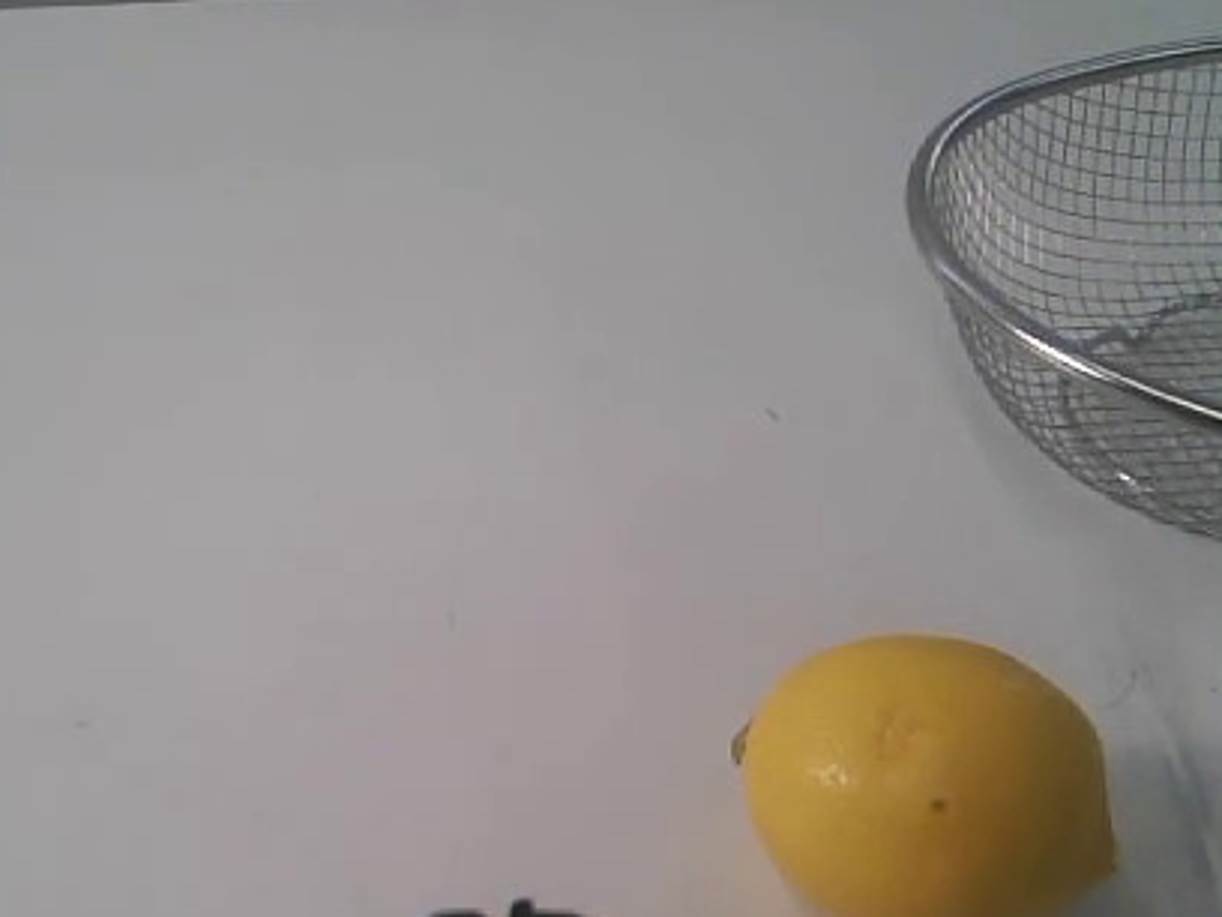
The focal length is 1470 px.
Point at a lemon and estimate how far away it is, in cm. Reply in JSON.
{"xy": [923, 774], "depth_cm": 23.7}
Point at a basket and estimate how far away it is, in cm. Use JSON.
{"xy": [1184, 241], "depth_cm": 44.0}
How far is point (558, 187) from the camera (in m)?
0.520
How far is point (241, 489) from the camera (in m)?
0.381
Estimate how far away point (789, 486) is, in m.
0.380
